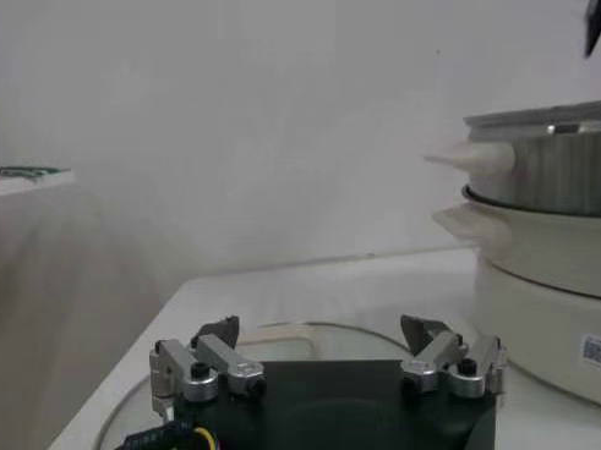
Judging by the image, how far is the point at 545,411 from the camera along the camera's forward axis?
0.296m

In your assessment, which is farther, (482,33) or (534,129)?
(482,33)

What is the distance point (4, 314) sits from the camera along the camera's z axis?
2.405ft

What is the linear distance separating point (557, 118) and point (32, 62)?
732mm

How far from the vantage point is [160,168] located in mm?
675

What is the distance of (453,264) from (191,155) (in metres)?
0.457

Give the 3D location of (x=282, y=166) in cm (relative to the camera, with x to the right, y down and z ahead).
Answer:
(-3.1, -9.7, 67.3)

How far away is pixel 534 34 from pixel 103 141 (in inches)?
28.02

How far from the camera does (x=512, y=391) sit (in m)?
0.321

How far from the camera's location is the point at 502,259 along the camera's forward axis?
1.090 ft

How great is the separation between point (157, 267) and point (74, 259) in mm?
149

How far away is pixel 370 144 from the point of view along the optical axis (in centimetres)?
66.5

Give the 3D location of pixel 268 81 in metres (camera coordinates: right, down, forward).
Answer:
(-0.051, -0.230, 0.644)

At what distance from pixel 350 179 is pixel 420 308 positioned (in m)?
0.266

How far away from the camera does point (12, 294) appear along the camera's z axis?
0.724 metres

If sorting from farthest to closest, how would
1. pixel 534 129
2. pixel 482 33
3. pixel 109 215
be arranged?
pixel 109 215 → pixel 482 33 → pixel 534 129

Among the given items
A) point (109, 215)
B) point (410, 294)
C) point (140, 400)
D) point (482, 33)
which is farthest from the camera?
point (109, 215)

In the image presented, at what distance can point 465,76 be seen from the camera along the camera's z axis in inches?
25.20

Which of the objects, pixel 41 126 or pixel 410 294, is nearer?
pixel 410 294

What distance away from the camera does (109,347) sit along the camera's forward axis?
0.747 meters

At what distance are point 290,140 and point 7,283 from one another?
22.53 inches

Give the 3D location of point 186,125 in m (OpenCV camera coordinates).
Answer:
(-0.187, -0.163, 0.660)

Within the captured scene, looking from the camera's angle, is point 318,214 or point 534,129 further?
point 318,214
